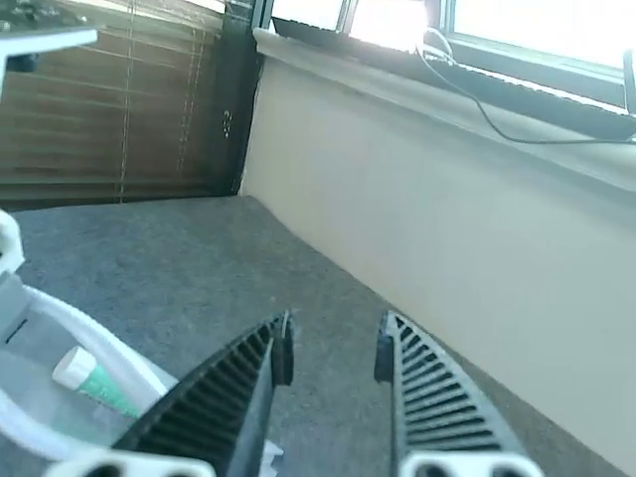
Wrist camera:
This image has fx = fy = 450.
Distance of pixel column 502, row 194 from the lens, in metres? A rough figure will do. 0.46 metres
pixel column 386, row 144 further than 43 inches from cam no
